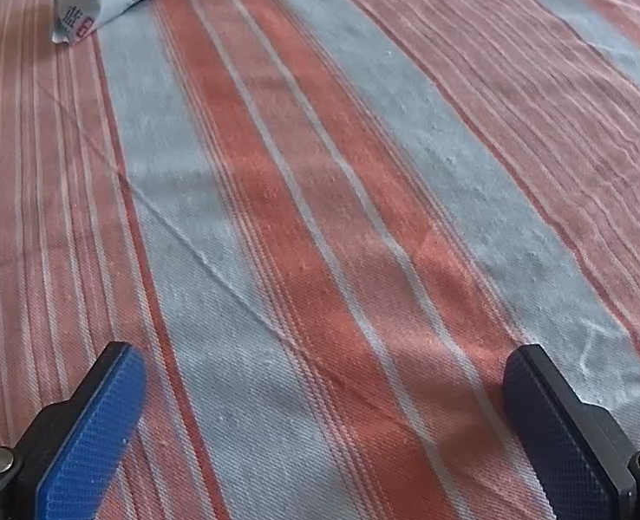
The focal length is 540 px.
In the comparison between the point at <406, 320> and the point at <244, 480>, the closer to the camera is the point at <244, 480>.
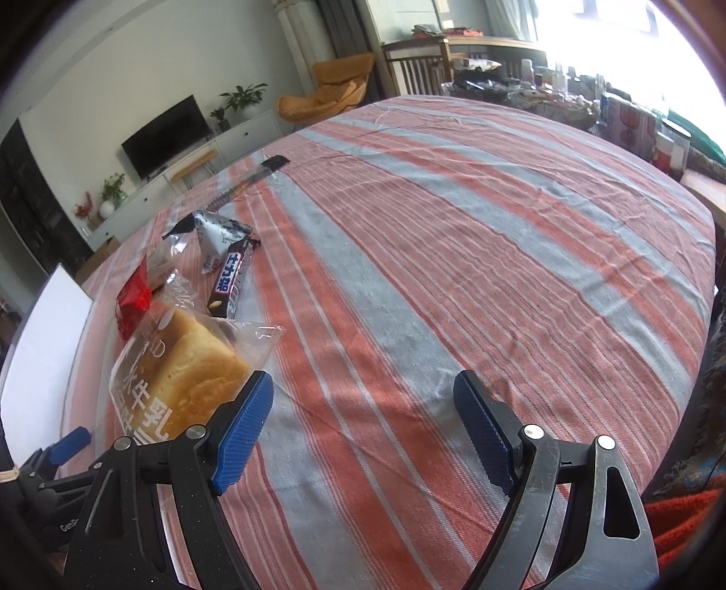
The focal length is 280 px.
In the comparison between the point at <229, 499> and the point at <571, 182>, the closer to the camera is the point at <229, 499>.
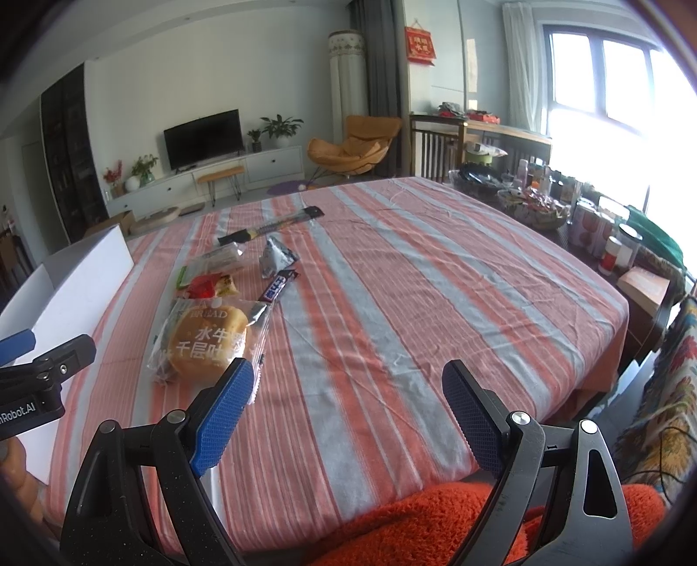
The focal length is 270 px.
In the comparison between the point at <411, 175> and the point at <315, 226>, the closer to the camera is the point at <315, 226>.
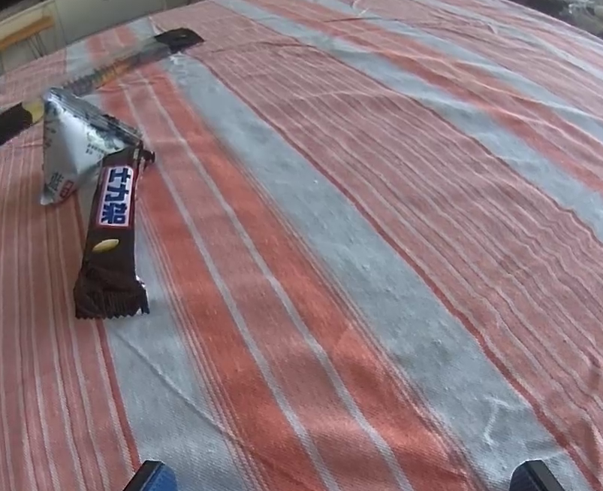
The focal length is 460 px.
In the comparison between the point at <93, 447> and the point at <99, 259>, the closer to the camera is the point at <93, 447>.
